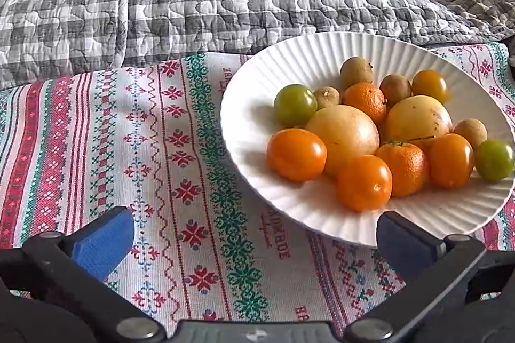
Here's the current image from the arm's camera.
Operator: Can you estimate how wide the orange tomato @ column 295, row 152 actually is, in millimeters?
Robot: 35 millimeters or so.
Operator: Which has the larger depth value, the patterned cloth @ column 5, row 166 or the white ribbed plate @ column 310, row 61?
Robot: The white ribbed plate is more distant.
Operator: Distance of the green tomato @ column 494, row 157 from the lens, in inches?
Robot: It's 8 inches away.
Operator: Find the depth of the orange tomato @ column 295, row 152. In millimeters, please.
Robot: Close to 226 millimeters.
